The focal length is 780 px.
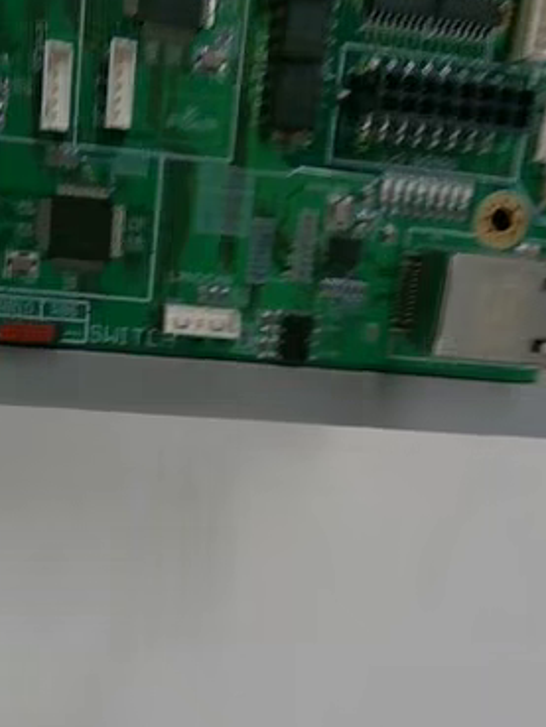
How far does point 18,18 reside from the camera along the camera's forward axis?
11.6 centimetres

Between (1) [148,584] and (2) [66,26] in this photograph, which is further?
(1) [148,584]

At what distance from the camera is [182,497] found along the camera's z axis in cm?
23.3

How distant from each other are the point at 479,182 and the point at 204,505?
13.6 cm

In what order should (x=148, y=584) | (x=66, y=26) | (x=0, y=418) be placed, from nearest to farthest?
(x=66, y=26), (x=0, y=418), (x=148, y=584)

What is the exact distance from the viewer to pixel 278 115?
0.404ft

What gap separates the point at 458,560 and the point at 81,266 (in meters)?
0.182

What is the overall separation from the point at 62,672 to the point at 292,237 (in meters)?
0.175

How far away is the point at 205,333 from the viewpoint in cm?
13.0

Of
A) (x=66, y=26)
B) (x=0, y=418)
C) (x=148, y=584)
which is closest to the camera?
(x=66, y=26)

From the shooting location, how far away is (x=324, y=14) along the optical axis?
12.1cm

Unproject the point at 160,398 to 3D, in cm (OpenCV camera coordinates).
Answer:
(-2.0, 0.6, 13.4)

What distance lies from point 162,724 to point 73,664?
38 mm

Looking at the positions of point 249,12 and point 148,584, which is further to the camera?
point 148,584

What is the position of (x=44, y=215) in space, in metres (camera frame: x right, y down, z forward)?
(-0.037, -0.024, 0.122)

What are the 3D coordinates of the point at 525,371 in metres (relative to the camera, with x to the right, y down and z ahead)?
(0.045, 0.002, 0.144)

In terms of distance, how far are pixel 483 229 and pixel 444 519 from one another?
140 millimetres

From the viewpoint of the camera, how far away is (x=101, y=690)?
0.242 meters

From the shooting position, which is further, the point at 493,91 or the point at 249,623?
the point at 249,623

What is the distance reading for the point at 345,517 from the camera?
0.808ft

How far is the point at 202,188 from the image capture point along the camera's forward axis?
0.416 ft

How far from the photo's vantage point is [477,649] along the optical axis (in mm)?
268

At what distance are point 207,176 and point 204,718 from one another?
195 mm
